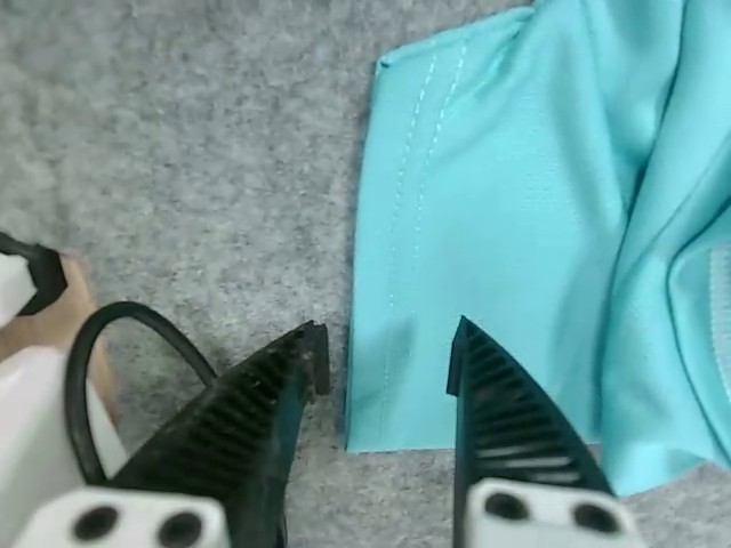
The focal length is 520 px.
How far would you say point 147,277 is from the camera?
0.414 ft

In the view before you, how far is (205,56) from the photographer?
0.352ft

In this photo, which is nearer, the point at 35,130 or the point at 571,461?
the point at 571,461

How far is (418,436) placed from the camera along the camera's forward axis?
0.156 metres

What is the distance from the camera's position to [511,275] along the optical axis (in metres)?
0.136

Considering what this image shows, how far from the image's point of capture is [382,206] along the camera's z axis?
12.3cm

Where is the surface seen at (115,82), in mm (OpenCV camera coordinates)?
(-50, -38, 107)

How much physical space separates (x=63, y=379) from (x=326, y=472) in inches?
3.25

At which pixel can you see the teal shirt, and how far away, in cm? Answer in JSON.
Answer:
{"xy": [537, 206], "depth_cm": 12.8}

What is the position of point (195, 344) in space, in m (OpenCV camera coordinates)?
(-0.042, 0.020, 0.135)

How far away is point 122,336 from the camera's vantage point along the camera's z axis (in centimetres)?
13.2

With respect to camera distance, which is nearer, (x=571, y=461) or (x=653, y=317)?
(x=571, y=461)

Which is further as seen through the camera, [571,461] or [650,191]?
[650,191]

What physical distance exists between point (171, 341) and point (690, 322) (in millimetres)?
132

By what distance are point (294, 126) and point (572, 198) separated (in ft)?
0.229

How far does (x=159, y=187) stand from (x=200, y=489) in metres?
0.067

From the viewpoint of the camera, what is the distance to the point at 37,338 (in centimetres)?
12.9

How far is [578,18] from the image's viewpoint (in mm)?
109
